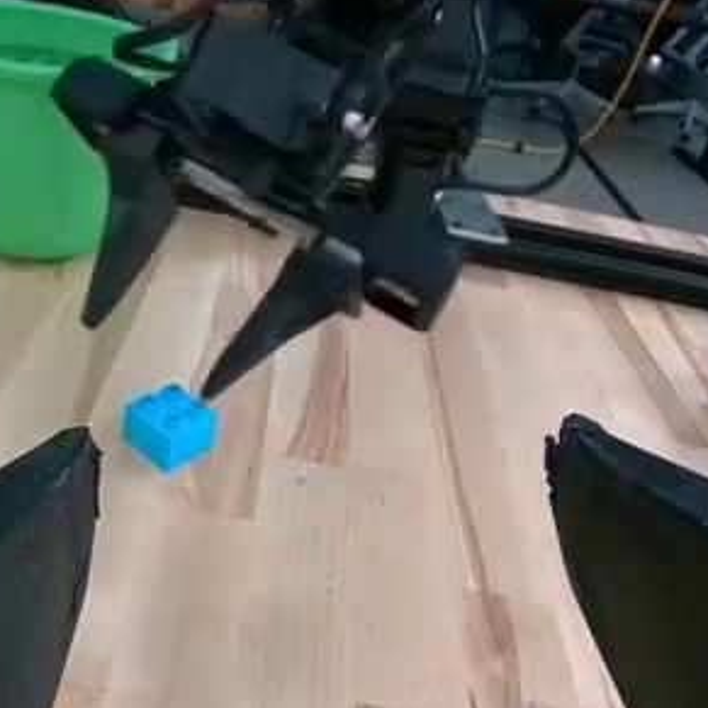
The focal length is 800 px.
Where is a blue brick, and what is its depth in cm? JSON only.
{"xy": [166, 422], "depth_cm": 36.4}
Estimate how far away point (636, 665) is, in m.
0.086
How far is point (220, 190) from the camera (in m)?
0.340
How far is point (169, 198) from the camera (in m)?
0.349
